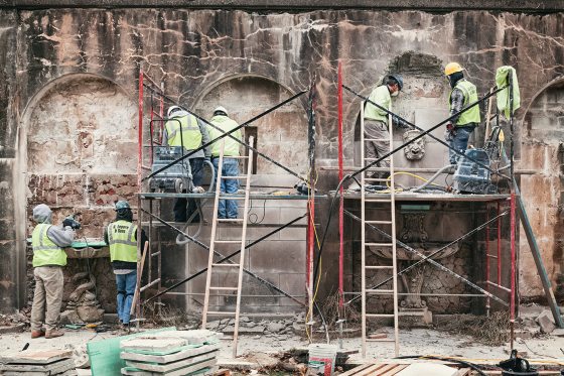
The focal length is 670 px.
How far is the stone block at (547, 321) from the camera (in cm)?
1039.5
